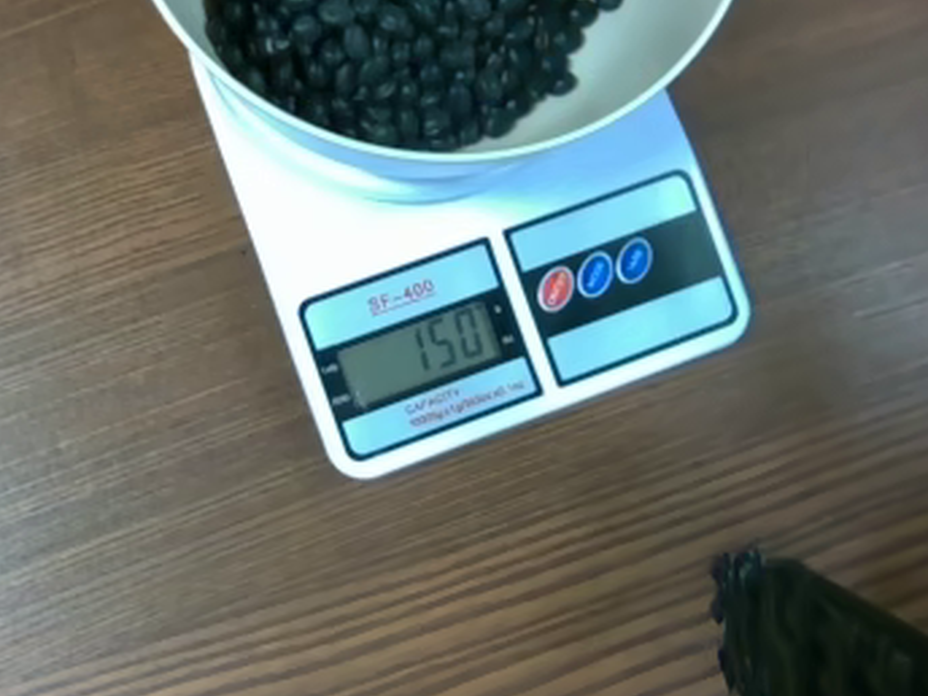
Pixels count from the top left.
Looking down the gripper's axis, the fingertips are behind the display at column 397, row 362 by 7.0 in.
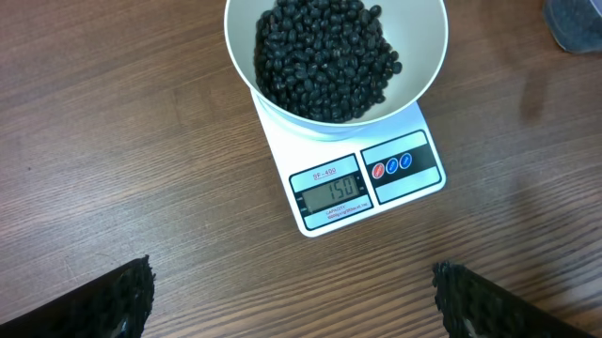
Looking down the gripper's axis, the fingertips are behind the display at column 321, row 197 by 7.0 in.
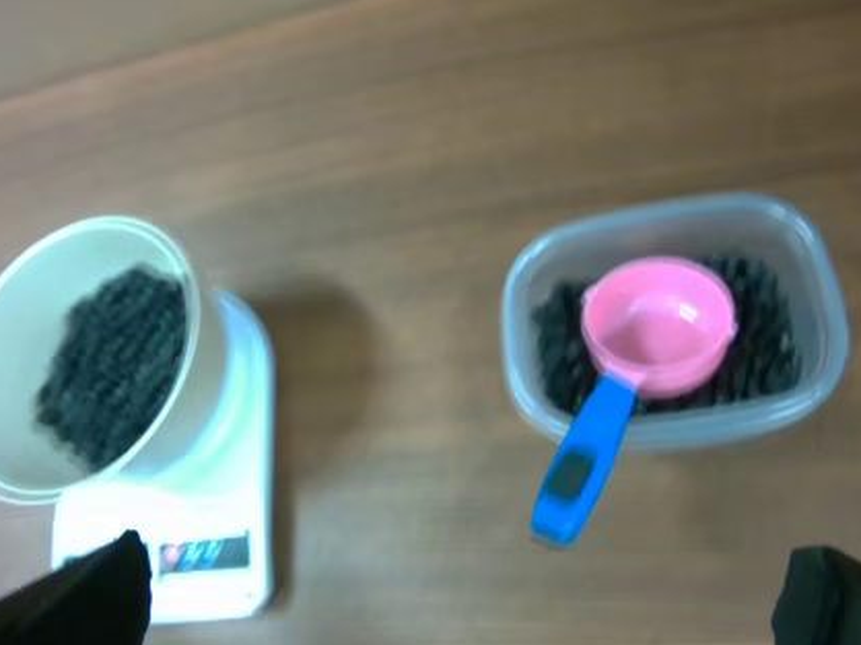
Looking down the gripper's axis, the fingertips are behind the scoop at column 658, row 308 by 10.6 in.
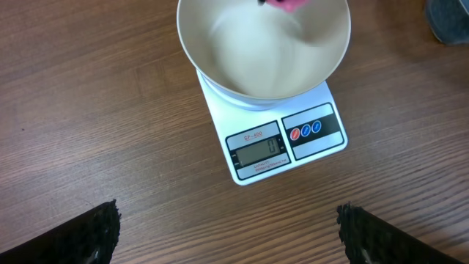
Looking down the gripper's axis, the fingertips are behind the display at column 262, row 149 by 7.1 in.
